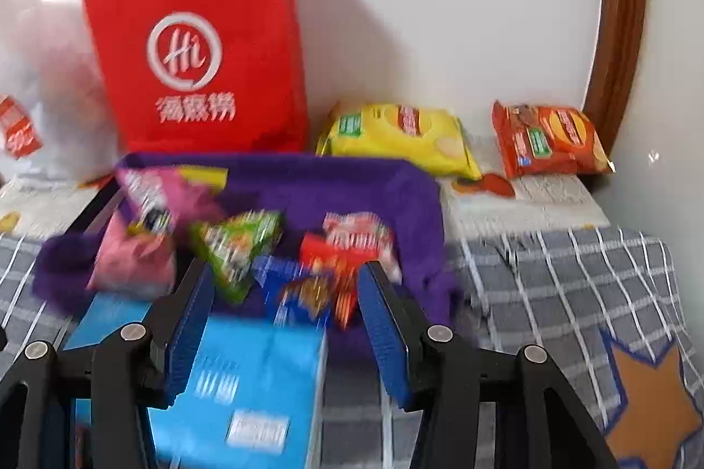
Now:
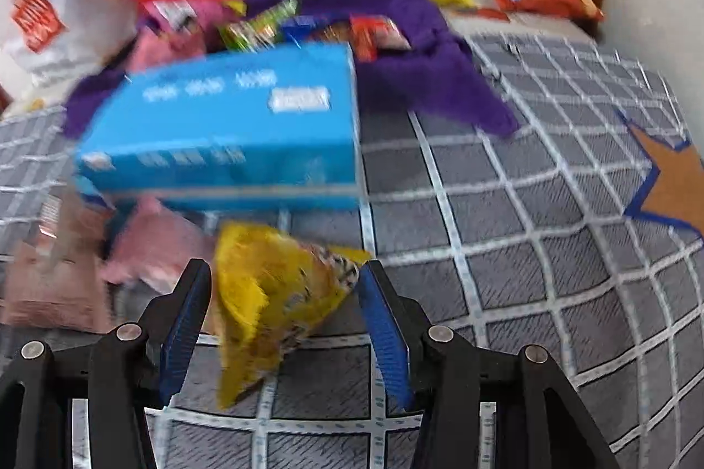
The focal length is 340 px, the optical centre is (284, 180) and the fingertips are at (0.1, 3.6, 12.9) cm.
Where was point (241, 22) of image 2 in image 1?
[216, 224]
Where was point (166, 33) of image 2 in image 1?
[135, 226]
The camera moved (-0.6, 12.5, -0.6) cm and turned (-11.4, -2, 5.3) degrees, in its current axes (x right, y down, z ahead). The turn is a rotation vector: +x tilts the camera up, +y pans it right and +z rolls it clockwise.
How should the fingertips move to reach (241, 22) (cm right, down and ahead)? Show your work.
Same point in image 1: (216, 224)
Lens distortion: too large to triangulate
Depth ≈ 27.4 cm
Right of the camera ≈ -3.8 cm
Down from the camera ≈ -13.9 cm
From the fingertips = (right, down, depth) − fingertips = (-3.8, -13.9, 27.4) − (0.1, 3.6, 12.9) = (-3.9, -17.5, 14.5) cm
Would the fingertips close on that exact spot? no
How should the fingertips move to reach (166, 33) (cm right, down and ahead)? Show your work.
Same point in image 1: (135, 226)
Lens distortion: too large to triangulate
Depth ≈ 26.0 cm
Right of the camera ≈ -10.2 cm
Down from the camera ≈ -12.7 cm
From the fingertips = (right, down, depth) − fingertips = (-10.2, -12.7, 26.0) − (0.1, 3.6, 12.9) = (-10.3, -16.3, 13.1) cm
Would the fingertips close on that exact spot? no
